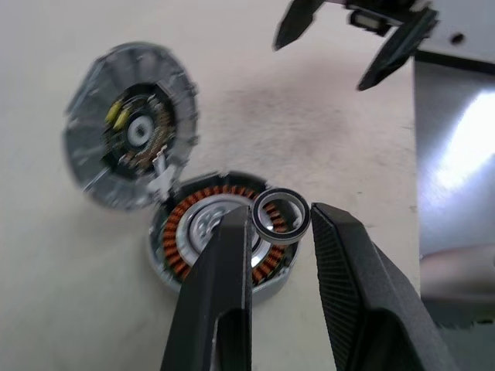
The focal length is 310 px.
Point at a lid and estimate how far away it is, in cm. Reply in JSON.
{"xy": [129, 134], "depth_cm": 16.4}
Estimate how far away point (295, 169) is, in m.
0.26
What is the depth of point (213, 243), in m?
0.08
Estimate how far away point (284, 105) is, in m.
0.32
